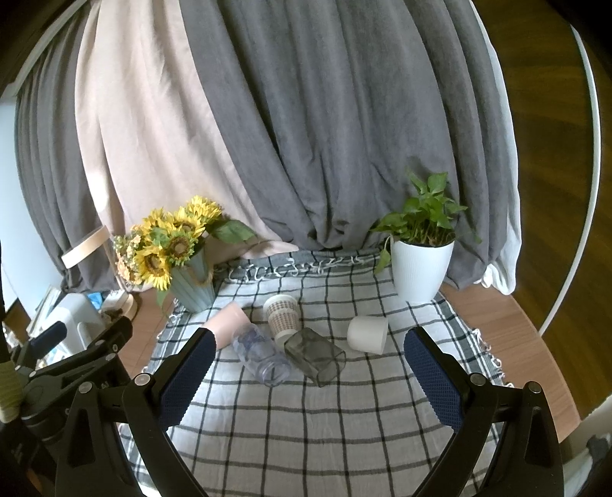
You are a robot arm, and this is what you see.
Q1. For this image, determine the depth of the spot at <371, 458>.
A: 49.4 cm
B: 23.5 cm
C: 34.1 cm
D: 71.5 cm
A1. B

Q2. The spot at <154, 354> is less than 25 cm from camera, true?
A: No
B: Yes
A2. A

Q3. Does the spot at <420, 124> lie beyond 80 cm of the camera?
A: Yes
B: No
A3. B

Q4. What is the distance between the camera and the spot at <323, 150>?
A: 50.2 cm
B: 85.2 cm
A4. A

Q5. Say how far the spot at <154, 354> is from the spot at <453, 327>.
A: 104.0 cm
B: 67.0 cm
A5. B

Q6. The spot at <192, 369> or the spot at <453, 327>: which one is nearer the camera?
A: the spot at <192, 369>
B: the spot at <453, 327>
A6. A

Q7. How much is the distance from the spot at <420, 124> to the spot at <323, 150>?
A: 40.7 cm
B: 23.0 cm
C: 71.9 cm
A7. B

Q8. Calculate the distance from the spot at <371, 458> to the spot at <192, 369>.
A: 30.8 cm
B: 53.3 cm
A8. A

